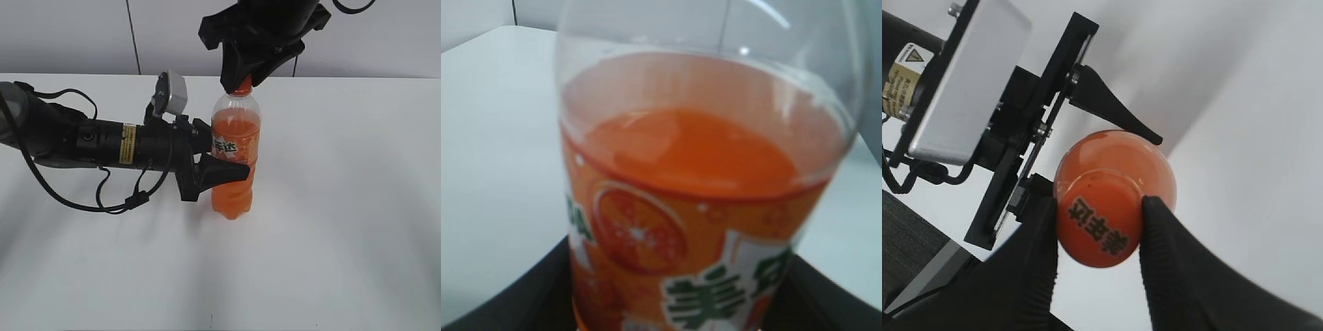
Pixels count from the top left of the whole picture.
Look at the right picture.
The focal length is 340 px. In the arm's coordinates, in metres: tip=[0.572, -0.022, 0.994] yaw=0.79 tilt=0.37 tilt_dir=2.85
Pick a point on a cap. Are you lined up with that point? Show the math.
Cap: pixel (1098, 227)
Where the gripper would land: (1100, 224)
Error right in the picture ~ 0.001 m
Error up in the picture ~ 0.002 m
Picture right, in the arm's axes = (cos(yaw), sin(yaw)) = (cos(0.79), sin(0.79)) = (0.704, 0.710)
Picture up, in the arm's axes = (-sin(yaw), cos(yaw)) = (-0.710, 0.704)
Move = error right * picture right + error up * picture up = 0.001 * (0.704, 0.710) + 0.002 * (-0.710, 0.704) = (-0.001, 0.002) m
Target = tip + move = (0.572, -0.022) + (-0.001, 0.002) = (0.571, -0.020) m
Distance to move = sqrt((-0.001)**2 + 0.002**2) = 0.002 m
Lined up (within 0.02 m)? 0.002 < 0.02, so yes
